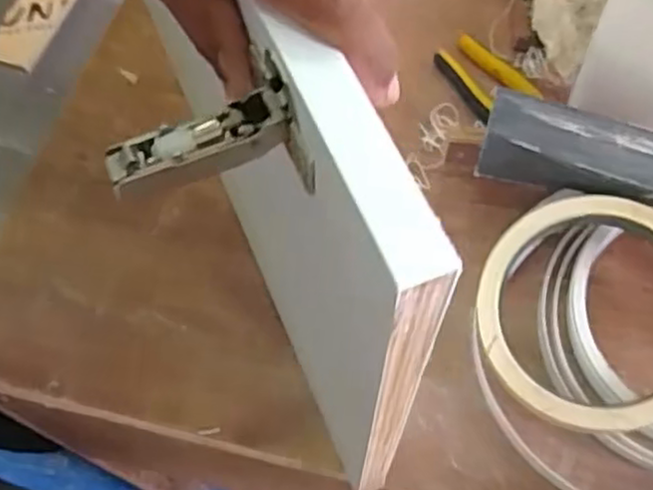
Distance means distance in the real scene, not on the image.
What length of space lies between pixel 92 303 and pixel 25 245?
0.08 m

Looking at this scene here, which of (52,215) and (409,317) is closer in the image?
(409,317)

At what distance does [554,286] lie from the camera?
59.1cm

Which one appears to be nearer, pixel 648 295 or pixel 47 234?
pixel 648 295

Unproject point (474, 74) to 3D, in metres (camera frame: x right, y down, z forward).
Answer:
(0.145, -0.164, 0.693)

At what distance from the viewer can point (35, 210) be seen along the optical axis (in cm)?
65.0

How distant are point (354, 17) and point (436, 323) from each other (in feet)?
0.35

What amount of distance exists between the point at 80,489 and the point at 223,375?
2.724 ft

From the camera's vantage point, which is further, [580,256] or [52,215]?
[52,215]

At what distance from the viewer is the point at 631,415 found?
0.49 meters

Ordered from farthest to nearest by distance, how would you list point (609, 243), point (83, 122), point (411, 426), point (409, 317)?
1. point (83, 122)
2. point (609, 243)
3. point (411, 426)
4. point (409, 317)

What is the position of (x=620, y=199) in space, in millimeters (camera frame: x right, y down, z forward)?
(236, -37, 553)

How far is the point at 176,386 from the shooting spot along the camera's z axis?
0.57 meters

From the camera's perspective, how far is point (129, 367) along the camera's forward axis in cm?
57.9

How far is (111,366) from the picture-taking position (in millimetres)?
579

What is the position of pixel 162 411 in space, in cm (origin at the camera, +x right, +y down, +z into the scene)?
(-12.8, 13.1, 55.6)

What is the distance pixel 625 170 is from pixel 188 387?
15.25 inches

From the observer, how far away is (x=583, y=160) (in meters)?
0.54

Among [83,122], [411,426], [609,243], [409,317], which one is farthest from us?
[83,122]

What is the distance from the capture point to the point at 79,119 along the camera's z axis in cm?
70.0

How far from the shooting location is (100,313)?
1.993ft

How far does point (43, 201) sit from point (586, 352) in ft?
1.60

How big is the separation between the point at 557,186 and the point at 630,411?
205mm
